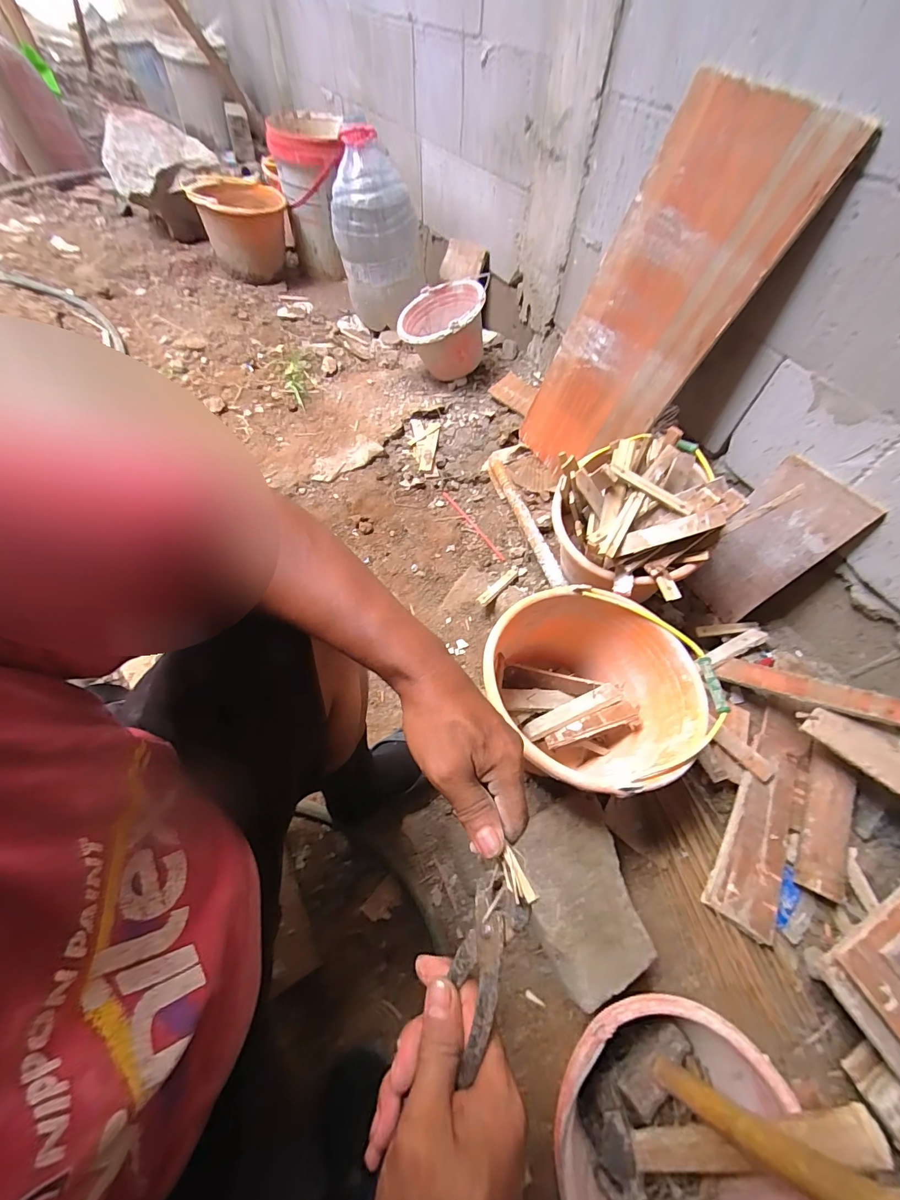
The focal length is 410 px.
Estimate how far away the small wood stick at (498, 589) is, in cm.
87.5
